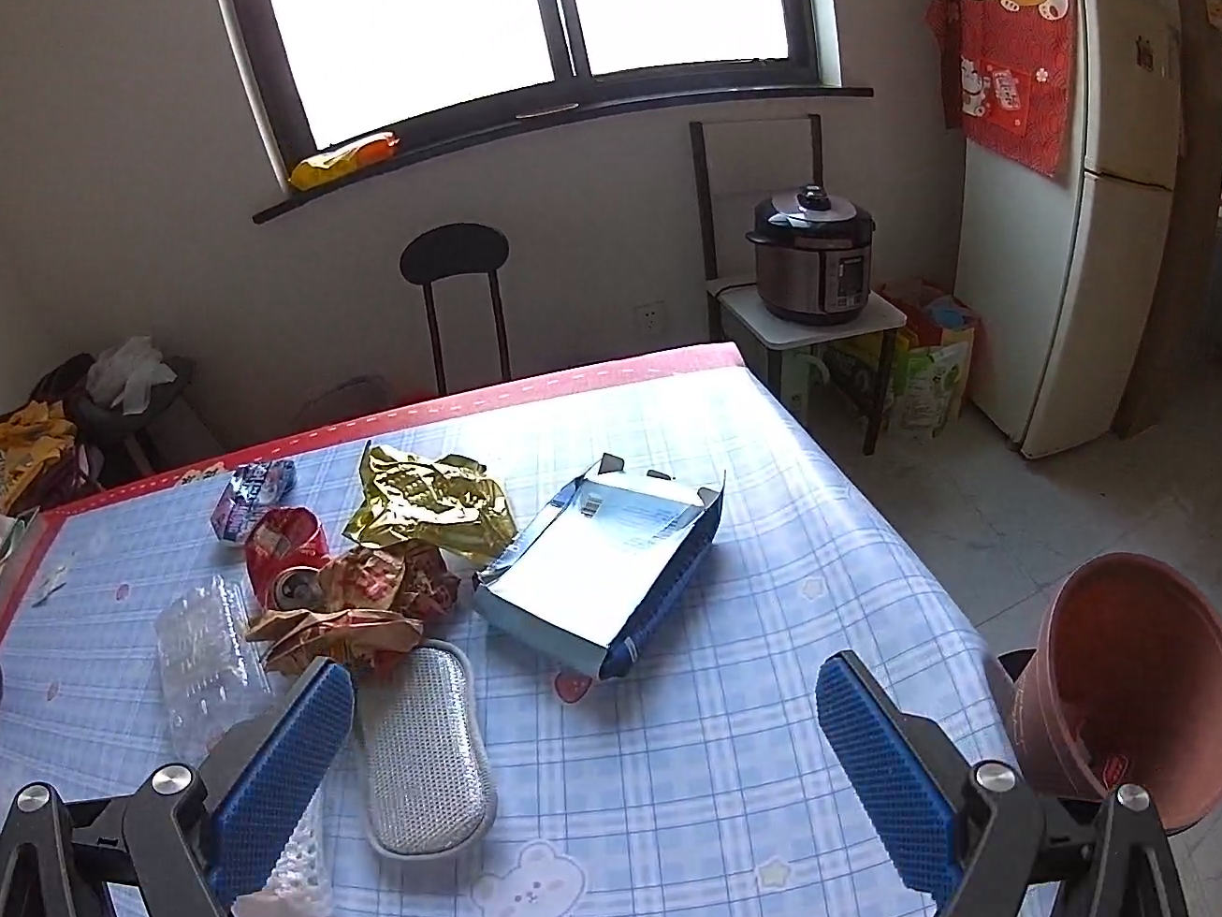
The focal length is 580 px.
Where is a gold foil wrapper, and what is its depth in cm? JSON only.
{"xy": [445, 502], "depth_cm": 44.3}
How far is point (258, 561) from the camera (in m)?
0.460
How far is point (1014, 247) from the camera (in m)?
1.079
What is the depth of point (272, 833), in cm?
7.4
